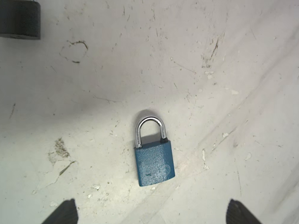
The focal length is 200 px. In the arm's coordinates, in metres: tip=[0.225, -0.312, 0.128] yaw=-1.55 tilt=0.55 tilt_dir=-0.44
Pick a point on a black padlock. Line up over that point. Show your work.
Black padlock: pixel (18, 17)
Where the gripper would land: (123, 155)
Error right in the image: about -0.087 m
Error up in the image: about 0.115 m
Image right, in the arm's axes = (cos(yaw), sin(yaw)) = (cos(-1.55), sin(-1.55)) = (0.021, -1.000)
Image up, in the arm's axes = (-sin(yaw), cos(yaw)) = (1.000, 0.021)
Move = error right * image right + error up * image up = -0.087 * (0.021, -1.000) + 0.115 * (1.000, 0.021) = (0.113, 0.089) m
Goal = tip + move = (0.225, -0.312) + (0.113, 0.089) = (0.338, -0.223) m
Length of the move = sqrt(0.113^2 + 0.089^2) = 0.144 m
Lined up before the move (within 0.02 m)? 0.144 >= 0.02, so no
